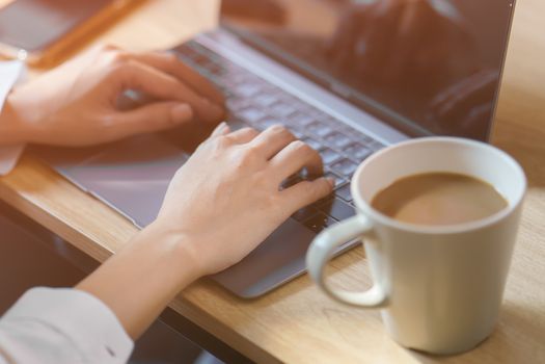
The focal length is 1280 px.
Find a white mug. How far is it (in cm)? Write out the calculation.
Location: (429, 258)
Edges: (412, 347), (450, 137)
Size in the image = sqrt((450 - 412)^2 + (347 - 137)^2) = 213 px
Physical size: about 11.5 cm
Distance = focal length * physical size / size in the image = 1280 * 11.5 / 213 = 69.1 cm
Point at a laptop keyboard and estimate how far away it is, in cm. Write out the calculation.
Location: (297, 120)
Edges: (191, 41), (353, 203)
Size in the image = sqrt((353 - 191)^2 + (203 - 41)^2) = 229 px
Physical size: about 16.2 cm
Distance = focal length * physical size / size in the image = 1280 * 16.2 / 229 = 90.6 cm
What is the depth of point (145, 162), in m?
0.87
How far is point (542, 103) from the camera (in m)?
0.91
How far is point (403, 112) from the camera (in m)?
0.88
